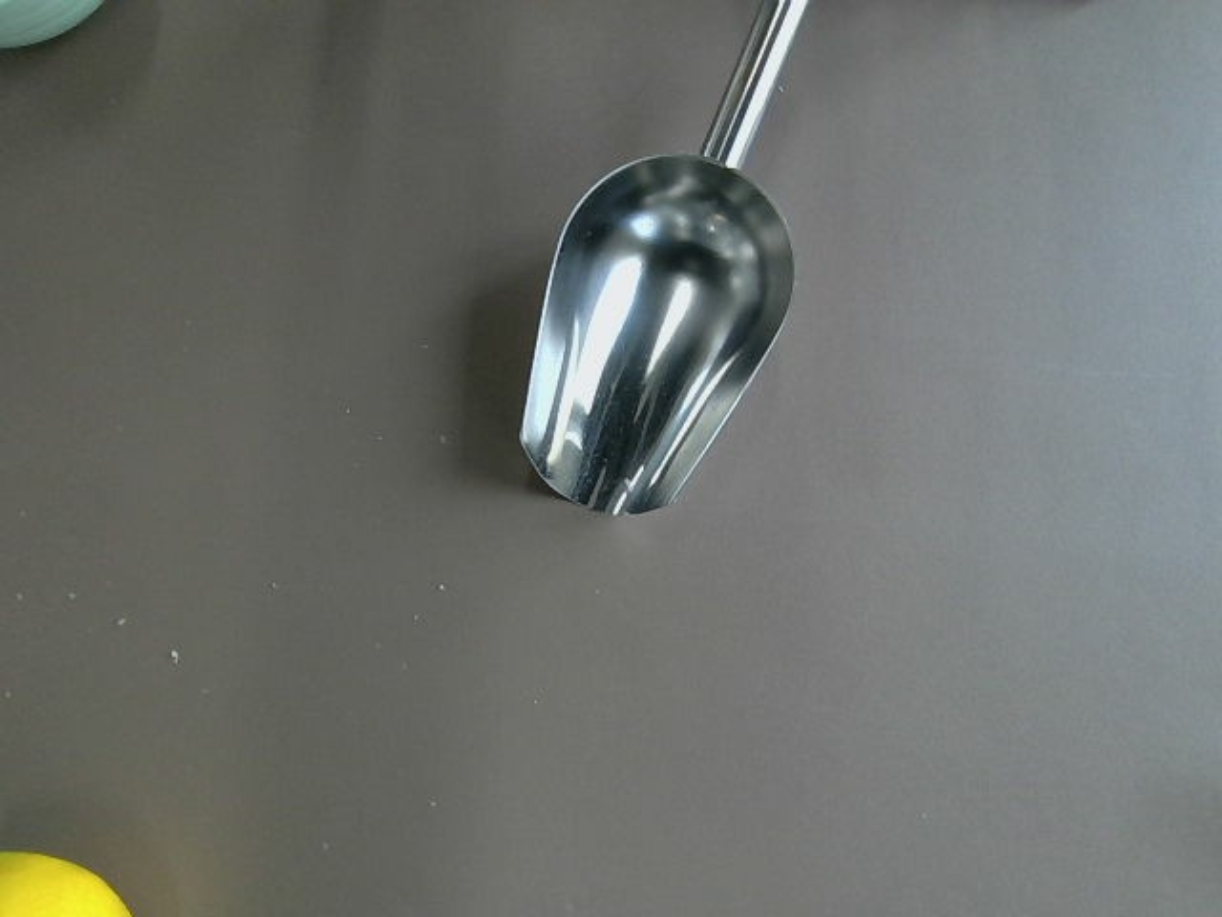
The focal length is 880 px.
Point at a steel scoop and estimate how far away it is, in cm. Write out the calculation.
Pixel: (673, 268)
Edge pixels: (565, 228), (791, 273)
Apparent size = sqrt((791 - 565)^2 + (273 - 228)^2) = 230 px
Actual size ≈ 9.4 cm
Depth = focal length * actual size / apparent size = 880 * 9.4 / 230 = 36.0 cm
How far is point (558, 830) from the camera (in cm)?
36.0
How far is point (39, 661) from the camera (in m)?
0.368
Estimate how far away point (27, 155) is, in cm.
40.5
